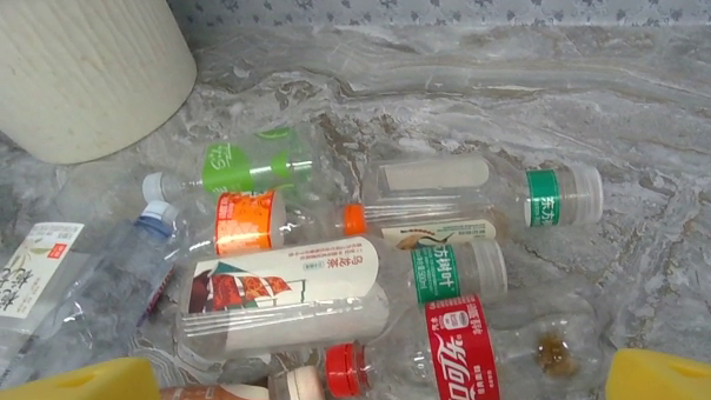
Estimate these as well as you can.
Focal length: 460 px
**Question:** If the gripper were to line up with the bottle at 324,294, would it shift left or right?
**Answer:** Left

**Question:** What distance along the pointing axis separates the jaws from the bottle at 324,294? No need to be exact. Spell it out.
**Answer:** Fifteen centimetres

